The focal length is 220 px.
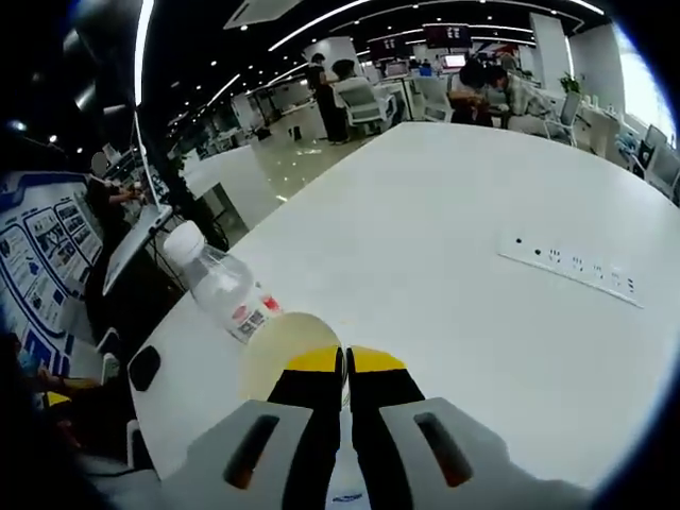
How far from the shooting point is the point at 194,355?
0.850 ft

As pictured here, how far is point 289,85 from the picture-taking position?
4.16 metres

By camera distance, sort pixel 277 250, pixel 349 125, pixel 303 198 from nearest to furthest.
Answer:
pixel 277 250 < pixel 303 198 < pixel 349 125

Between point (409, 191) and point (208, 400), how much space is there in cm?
46.9

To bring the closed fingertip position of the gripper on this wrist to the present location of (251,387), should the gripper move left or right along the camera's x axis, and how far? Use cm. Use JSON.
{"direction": "left", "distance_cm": 7.2}

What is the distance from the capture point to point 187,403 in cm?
19.9

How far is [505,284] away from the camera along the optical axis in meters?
0.21

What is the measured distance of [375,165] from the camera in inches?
20.91

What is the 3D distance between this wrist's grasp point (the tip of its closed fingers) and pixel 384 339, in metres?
0.10

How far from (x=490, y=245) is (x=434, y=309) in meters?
0.13

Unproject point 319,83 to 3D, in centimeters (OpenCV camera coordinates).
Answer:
(-37.2, -247.9, 264.7)

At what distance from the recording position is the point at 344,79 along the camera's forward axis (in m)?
1.97

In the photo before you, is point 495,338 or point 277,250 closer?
point 495,338

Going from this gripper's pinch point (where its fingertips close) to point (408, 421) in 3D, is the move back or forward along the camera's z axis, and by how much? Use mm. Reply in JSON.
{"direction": "back", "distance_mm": 80}

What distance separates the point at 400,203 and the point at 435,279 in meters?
0.18

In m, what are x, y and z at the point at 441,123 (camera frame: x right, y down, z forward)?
(0.363, -0.473, 0.686)

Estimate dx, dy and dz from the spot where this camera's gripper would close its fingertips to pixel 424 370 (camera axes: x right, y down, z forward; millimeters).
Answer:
(64, 58, 53)

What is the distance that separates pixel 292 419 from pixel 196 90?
20.081 feet

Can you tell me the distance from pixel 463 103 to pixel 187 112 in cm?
547.9

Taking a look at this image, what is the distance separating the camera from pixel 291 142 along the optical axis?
443.2 centimetres

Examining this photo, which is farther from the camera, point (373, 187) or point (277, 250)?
point (373, 187)

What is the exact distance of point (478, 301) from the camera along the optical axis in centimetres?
21.1

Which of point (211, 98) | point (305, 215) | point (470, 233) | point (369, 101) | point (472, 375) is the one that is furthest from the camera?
point (211, 98)

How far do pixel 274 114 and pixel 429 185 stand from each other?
563.2 centimetres

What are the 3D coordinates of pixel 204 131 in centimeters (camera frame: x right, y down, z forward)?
(-334.1, -284.5, 403.9)

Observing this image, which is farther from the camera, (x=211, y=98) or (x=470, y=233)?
(x=211, y=98)

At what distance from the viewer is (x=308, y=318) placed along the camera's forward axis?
13.8 centimetres
